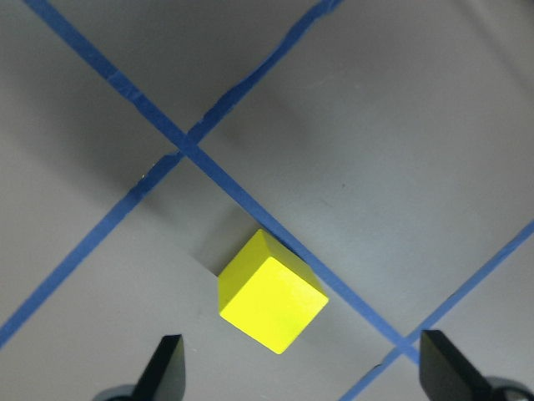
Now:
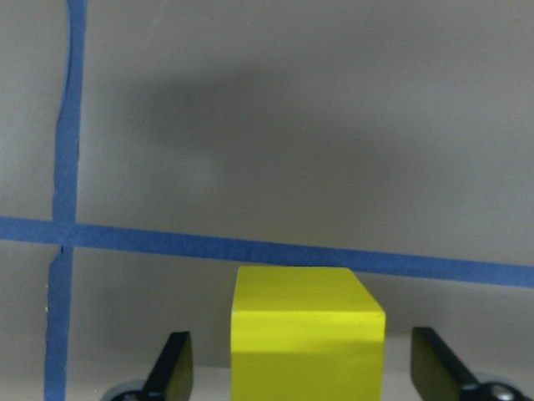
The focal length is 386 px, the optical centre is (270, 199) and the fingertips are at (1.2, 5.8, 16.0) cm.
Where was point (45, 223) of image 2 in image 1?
[181, 133]
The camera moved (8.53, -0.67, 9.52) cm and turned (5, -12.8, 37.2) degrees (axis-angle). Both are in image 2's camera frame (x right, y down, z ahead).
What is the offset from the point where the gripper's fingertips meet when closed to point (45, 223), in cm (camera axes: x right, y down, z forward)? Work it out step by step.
Match in image 1: (181, 133)
Lens distortion: small
Without the rotation = (181, 133) rotated by (-5, 12.8, -37.2) degrees = (253, 205)
Disparity in x = 253 - 45 = 208 px
Pixels from centre = 253 - 270 = -17 px
Depth = (focal length * move right - pixels from centre * move ahead) / disparity = (386 * 8.53 - (-17) * 9.52) / 208 = (3292.58 - (-161.84)) / 208 = 3454.42 / 208 = 16.6 cm
Right of the camera = (x - centre x) * depth / focal length = (45 - 270) * 16.6 / 386 = -9.7 cm
Down from the camera = (y - centre y) * depth / focal length = (223 - 199) * 16.6 / 386 = 1.0 cm
Offset = (right, down, depth) - fingertips = (-9.7, 1.0, 16.6) - (1.2, 5.8, 16.0) = (-10.9, -4.8, 0.6) cm
Between the fingers? no
